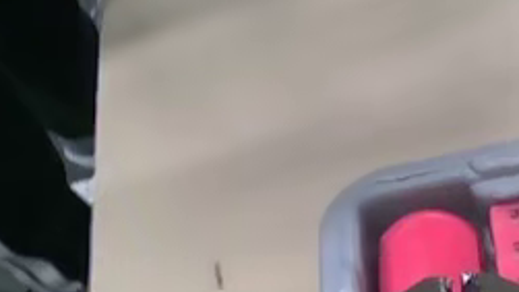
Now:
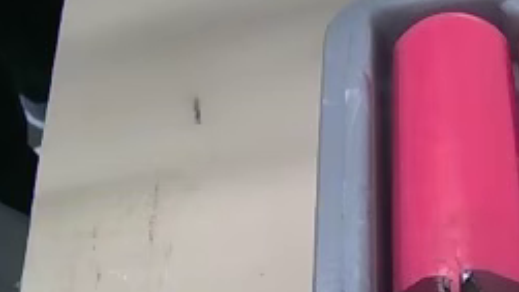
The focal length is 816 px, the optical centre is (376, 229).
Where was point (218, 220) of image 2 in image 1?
out of view
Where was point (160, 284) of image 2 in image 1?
out of view
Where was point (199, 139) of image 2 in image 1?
out of view
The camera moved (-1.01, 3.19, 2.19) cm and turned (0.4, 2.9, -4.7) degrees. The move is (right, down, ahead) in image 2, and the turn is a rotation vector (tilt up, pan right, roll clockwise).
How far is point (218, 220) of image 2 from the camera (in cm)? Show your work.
Match in image 1: out of view, so can't triangulate
Estimated depth ~ 14.1 cm
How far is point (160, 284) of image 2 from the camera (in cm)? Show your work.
Match in image 1: out of view, so can't triangulate
Estimated depth ~ 13.7 cm
